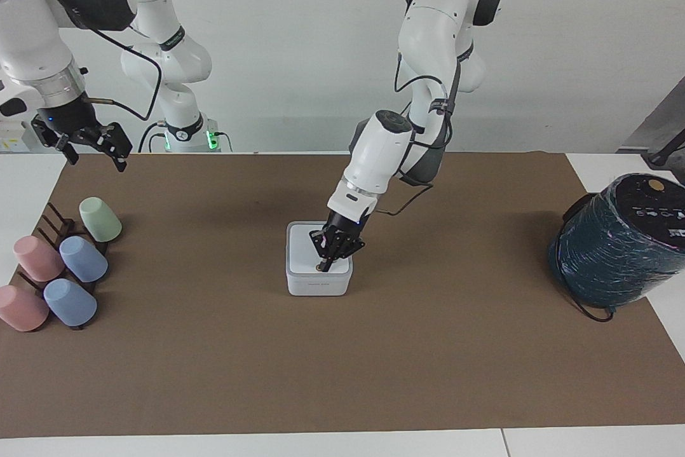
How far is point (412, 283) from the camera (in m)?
0.98
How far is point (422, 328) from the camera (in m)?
0.91
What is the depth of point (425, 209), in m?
1.12
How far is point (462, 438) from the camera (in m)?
0.78
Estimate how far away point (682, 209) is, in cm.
81.1
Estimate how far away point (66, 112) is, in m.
0.57
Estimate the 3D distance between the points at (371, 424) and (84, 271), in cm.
72.3
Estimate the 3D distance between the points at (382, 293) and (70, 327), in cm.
72.5
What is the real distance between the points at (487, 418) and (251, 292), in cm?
57.7
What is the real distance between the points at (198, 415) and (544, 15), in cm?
185.2
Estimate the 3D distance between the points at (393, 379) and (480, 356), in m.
0.21
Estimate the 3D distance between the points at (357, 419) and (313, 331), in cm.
20.5
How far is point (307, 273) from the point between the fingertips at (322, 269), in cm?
3.3
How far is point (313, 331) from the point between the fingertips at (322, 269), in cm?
15.4
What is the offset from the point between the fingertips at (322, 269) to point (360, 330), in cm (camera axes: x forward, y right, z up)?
4.5, 9.0, -14.5
